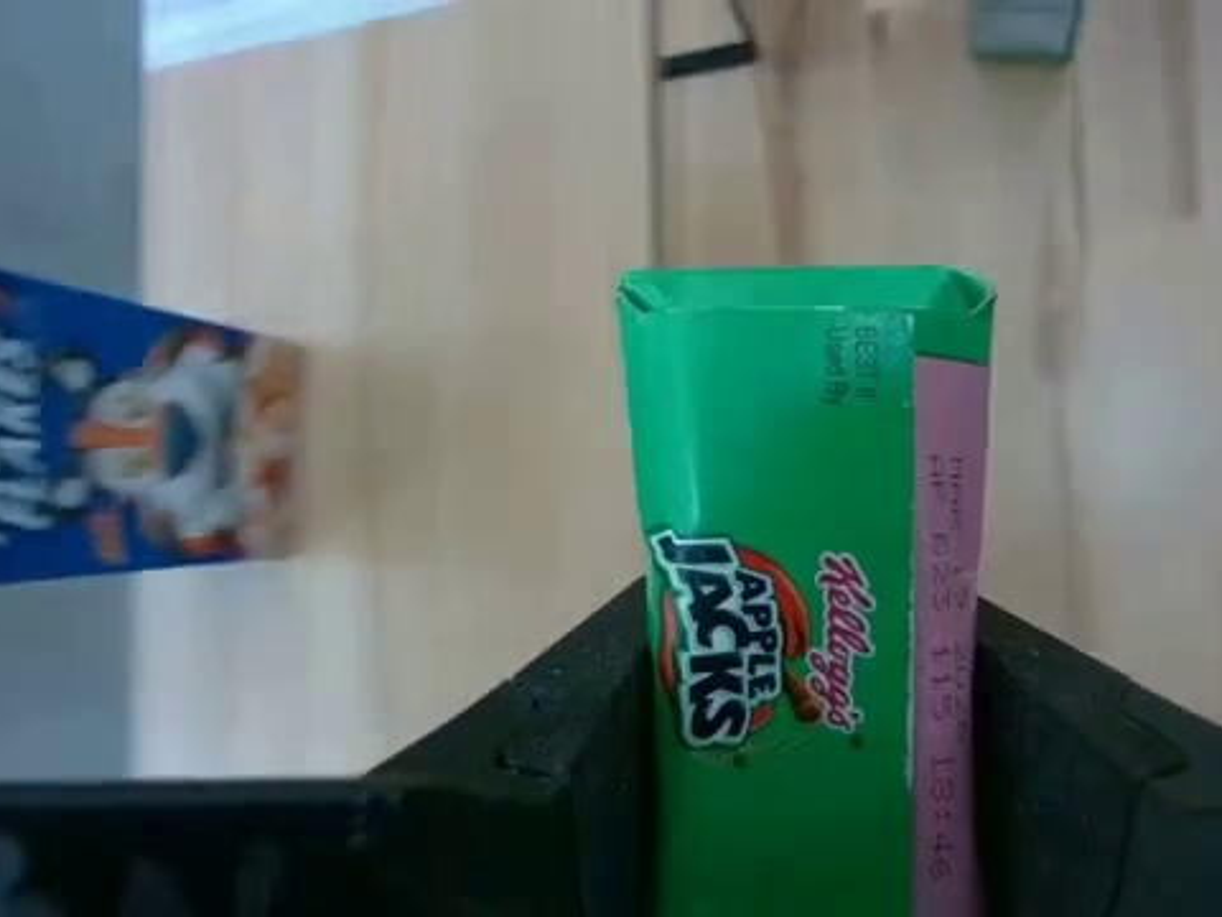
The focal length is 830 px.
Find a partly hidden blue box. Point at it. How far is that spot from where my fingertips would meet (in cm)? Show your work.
Where the fingertips would meet: at (796, 610), depth ~ 11.0 cm
Partly hidden blue box: at (98, 411), depth ~ 20.6 cm
Ahead = object depth - fingertip depth = 20.6 - 11.0 = 9.6 cm
Right of the fingertips ~ -16.7 cm
Down from the fingertips ~ -3.3 cm
Straight-line distance = sqrt(ahead**2 + right**2 + down**2) = sqrt(9.6**2 + (-16.7)**2 + (-3.3)**2) = 19.5 cm
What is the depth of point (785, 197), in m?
0.380
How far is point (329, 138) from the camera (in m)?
0.272
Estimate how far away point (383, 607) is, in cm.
25.9
